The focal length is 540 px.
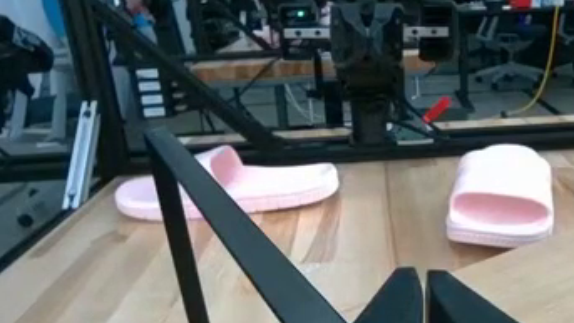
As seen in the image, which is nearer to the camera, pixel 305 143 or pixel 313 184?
pixel 313 184

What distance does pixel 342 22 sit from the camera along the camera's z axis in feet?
1.91

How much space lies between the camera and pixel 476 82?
525.1cm

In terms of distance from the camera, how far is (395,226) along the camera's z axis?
548 millimetres

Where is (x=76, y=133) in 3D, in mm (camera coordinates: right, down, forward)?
(-284, -37, 817)

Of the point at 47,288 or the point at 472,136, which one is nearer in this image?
the point at 47,288

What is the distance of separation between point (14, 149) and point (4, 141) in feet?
0.07

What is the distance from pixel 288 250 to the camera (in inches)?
20.80

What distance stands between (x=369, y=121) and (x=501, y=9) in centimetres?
408.2

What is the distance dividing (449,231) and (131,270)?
0.30m

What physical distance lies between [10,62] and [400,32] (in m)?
0.62

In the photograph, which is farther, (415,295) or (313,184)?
(313,184)

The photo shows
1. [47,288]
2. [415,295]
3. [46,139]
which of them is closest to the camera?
[415,295]

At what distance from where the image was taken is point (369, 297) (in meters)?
0.43

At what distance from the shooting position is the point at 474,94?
15.953 feet

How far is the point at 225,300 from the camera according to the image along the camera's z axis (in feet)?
1.51

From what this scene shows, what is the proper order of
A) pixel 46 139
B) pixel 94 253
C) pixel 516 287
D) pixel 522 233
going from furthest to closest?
pixel 46 139 > pixel 94 253 > pixel 522 233 > pixel 516 287

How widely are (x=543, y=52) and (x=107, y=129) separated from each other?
4.86m

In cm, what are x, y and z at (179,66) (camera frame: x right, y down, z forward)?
(-13.4, -12.3, 75.5)

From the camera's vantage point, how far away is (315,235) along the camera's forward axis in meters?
0.55

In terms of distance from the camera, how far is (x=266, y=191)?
2.047ft

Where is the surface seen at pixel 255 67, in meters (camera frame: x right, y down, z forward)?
(-0.090, -0.294, 1.797)

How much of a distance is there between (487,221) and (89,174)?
19.82 inches
